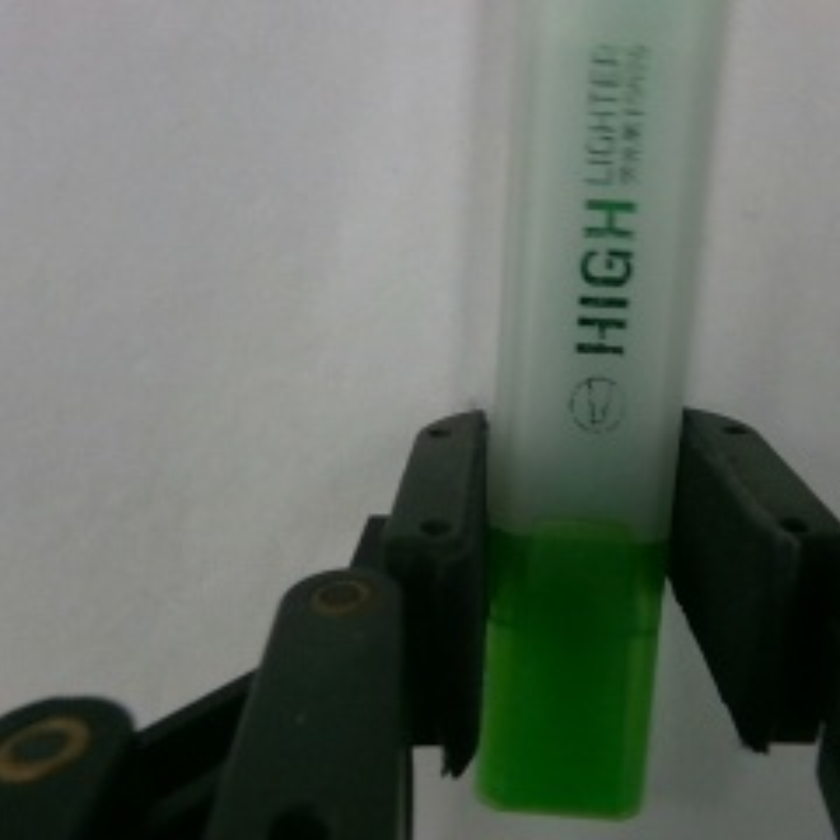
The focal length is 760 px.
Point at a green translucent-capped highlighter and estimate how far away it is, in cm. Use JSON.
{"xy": [617, 57], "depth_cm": 7.6}
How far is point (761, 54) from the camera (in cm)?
10.2
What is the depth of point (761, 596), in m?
0.070
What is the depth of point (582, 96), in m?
0.077
